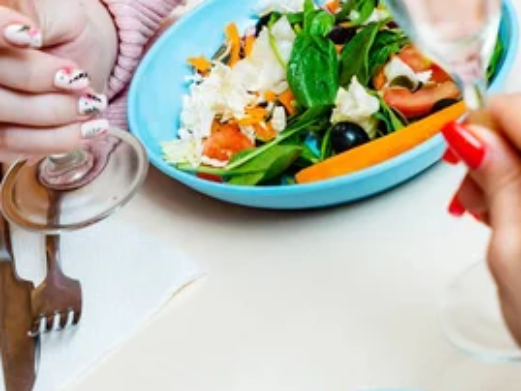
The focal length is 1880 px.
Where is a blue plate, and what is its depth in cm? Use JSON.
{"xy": [206, 37], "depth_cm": 107.6}
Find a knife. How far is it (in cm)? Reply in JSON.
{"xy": [10, 304], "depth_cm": 91.6}
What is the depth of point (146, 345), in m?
0.879
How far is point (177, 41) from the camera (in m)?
1.068
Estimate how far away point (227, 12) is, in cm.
108.6
